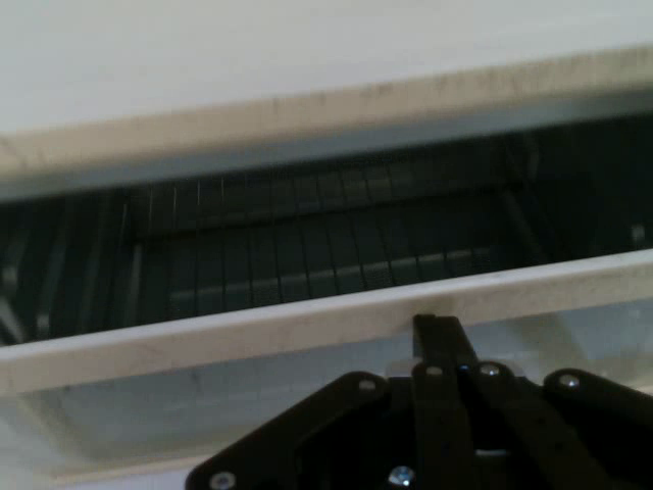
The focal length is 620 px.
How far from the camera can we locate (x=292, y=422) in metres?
0.12

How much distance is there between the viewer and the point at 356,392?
12.8 centimetres
